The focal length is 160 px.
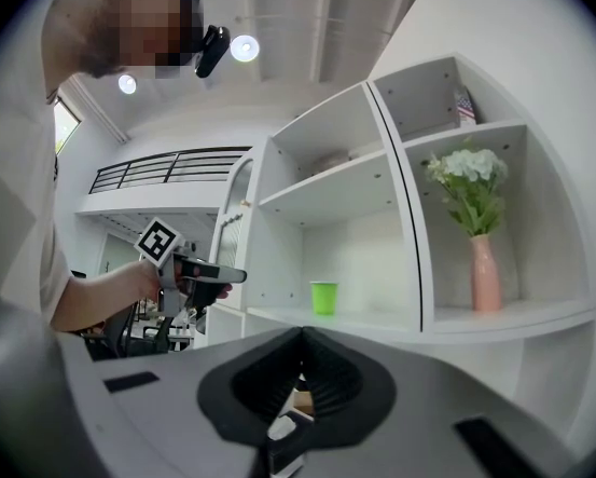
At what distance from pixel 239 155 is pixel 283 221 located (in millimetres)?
2716

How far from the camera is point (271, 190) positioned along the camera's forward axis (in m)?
0.565

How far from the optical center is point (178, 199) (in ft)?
7.264

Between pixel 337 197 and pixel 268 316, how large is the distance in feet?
1.155

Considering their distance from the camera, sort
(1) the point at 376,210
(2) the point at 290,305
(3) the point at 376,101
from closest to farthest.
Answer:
(3) the point at 376,101
(1) the point at 376,210
(2) the point at 290,305

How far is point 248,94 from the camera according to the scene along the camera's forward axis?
9.725 ft

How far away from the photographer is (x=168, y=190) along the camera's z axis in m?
2.251

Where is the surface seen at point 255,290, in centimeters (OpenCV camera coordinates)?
(-12.3, 15.0, 45.4)

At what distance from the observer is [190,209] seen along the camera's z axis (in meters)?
2.250

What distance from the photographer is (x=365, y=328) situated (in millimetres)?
218

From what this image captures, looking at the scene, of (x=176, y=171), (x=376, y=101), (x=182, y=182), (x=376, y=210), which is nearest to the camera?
(x=376, y=101)

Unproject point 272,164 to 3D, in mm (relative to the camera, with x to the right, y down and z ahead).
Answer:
(-99, -283, 588)

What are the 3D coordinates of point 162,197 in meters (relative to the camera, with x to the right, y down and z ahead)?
(-2.236, -0.682, 2.217)

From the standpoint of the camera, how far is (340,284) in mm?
513

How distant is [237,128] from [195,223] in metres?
2.131

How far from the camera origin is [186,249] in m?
0.262

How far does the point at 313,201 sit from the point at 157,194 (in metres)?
3.054

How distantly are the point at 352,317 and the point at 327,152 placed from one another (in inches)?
24.81

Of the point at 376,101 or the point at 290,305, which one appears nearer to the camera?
the point at 376,101

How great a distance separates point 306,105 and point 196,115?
2.534 meters

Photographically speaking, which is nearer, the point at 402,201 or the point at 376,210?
the point at 402,201

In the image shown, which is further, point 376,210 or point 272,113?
point 272,113

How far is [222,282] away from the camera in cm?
24.8
